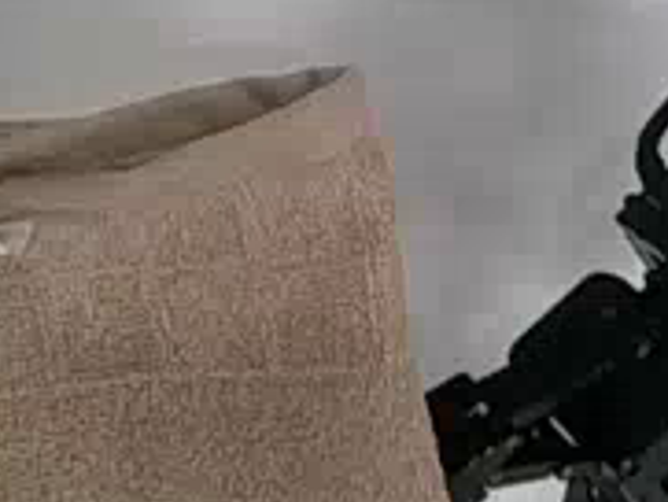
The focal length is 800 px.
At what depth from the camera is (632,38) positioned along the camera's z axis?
37.1 cm

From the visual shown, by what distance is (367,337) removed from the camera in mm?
260

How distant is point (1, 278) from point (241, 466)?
0.313ft

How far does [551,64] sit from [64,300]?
0.228 meters

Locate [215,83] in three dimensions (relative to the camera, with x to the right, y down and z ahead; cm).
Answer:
(-4.1, -5.8, 27.2)

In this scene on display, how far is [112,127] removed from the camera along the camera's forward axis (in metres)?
0.248

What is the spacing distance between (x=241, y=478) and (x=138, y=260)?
7.7 centimetres

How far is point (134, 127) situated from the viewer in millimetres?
252

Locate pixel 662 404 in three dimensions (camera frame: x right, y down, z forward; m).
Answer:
(0.092, 0.043, 0.240)

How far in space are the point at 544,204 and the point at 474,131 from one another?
0.053 meters

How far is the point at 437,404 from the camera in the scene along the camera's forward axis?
0.805 ft

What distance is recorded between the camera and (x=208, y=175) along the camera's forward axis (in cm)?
24.9

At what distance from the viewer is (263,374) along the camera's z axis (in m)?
0.256

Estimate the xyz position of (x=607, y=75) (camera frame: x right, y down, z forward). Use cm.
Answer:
(12.0, -7.8, 36.8)

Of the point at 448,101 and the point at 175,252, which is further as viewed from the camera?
the point at 448,101

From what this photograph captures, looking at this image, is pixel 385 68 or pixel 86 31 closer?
pixel 86 31

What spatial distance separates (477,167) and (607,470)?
136 mm

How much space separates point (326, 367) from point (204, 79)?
107mm

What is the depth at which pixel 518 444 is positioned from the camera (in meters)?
0.242

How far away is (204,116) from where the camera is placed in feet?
0.864

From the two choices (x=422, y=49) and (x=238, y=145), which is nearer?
(x=238, y=145)
